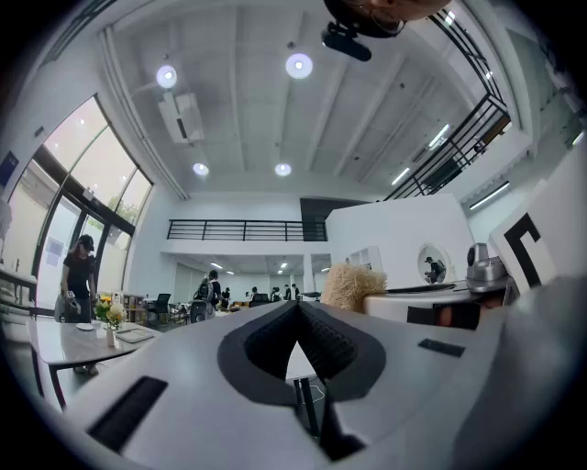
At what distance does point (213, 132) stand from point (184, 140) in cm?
111.7

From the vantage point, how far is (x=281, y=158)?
523.0 centimetres

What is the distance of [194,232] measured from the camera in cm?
431.6

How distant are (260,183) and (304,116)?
2999 millimetres

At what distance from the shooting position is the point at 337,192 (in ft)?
19.827

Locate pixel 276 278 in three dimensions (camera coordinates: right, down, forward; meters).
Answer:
(-1.117, 2.727, 7.974)

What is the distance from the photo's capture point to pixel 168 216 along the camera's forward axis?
3986 millimetres

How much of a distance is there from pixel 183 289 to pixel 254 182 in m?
5.590

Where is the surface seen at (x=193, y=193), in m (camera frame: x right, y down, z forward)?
(-4.115, -1.604, 4.721)

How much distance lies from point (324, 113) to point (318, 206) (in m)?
3.550

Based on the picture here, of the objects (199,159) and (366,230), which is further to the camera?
(199,159)

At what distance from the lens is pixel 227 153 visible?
14.687 feet

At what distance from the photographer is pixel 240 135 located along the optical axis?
3.978 metres

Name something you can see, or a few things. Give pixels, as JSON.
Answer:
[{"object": "scrubber", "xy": [353, 286]}]

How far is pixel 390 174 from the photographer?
5.953 meters

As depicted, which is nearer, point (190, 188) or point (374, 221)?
point (374, 221)

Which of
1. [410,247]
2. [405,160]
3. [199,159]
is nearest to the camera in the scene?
[410,247]

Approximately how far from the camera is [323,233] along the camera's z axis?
529.5cm
